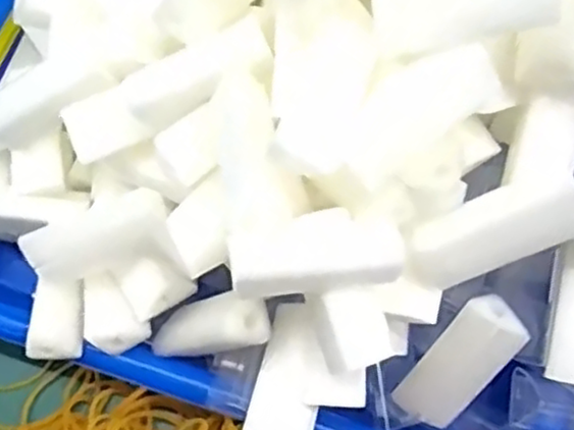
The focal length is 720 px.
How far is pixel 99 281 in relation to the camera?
238 mm

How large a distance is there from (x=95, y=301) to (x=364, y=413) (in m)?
0.098

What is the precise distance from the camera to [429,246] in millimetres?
200

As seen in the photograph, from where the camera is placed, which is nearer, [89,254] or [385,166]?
[385,166]

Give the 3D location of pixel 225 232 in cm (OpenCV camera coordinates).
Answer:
(-1.7, 0.5, 19.4)

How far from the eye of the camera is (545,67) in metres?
0.194

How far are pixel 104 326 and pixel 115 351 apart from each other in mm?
12

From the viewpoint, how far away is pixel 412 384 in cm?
23.1

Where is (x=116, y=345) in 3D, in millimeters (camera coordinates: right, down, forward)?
(-56, 43, 234)

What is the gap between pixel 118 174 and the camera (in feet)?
0.775

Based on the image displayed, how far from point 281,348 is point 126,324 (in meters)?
0.051

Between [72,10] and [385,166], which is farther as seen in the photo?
[72,10]

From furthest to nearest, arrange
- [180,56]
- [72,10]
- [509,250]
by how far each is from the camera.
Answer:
[72,10], [180,56], [509,250]

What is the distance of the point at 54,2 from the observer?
242 millimetres

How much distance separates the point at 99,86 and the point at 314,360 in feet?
0.357

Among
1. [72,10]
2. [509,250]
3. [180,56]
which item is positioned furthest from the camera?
[72,10]

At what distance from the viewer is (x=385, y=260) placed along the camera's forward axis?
18.7cm

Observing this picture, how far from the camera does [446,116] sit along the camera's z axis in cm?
19.5

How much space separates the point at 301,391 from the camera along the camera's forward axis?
0.708 feet

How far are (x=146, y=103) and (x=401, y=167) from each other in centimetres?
7.7

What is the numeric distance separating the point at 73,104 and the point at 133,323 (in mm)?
73

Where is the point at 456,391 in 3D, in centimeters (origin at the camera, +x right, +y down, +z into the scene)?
(5.3, 5.6, 22.8)
